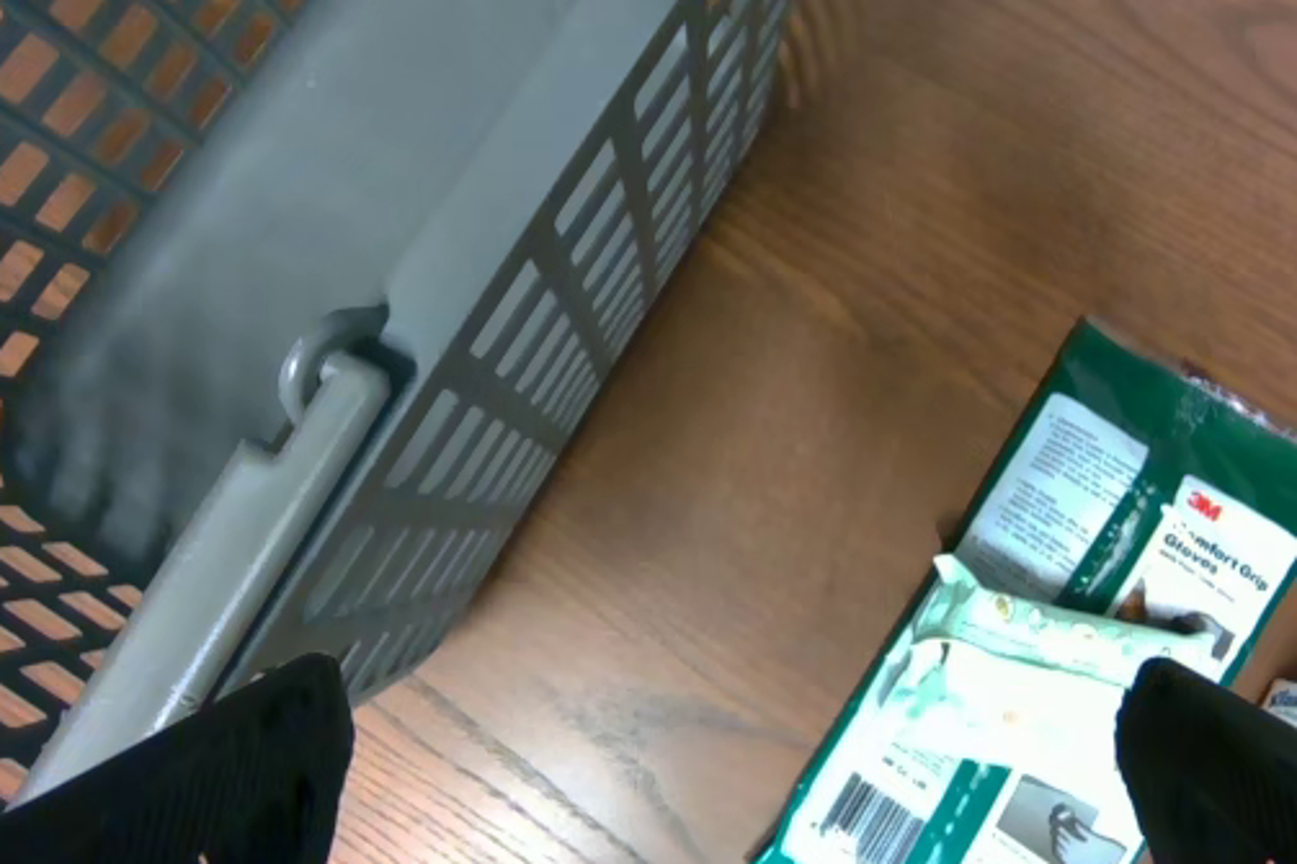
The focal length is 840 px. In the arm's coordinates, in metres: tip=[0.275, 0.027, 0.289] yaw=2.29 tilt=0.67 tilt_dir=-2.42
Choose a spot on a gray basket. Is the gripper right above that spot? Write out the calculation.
Gray basket: pixel (310, 238)
Where the gripper would land: (722, 622)
Gap right in the picture ≈ -0.202 m
Gap up in the picture ≈ 0.179 m
Picture right, in the arm's axes = (cos(yaw), sin(yaw)) = (cos(2.29), sin(2.29)) = (-0.659, 0.752)
Picture up, in the arm's axes = (-sin(yaw), cos(yaw)) = (-0.752, -0.659)
Move = gap right × picture right + gap up × picture up = -0.202 × (-0.659, 0.752) + 0.179 × (-0.752, -0.659) = (-0.001, -0.270) m
Target = tip + move = (0.275, 0.027) + (-0.001, -0.270) = (0.274, -0.243) m
Length of the move = √((-0.001)² + (-0.270)²) = 0.270 m
Lined up (within 0.02 m)? 0.270 ≥ 0.02, so no
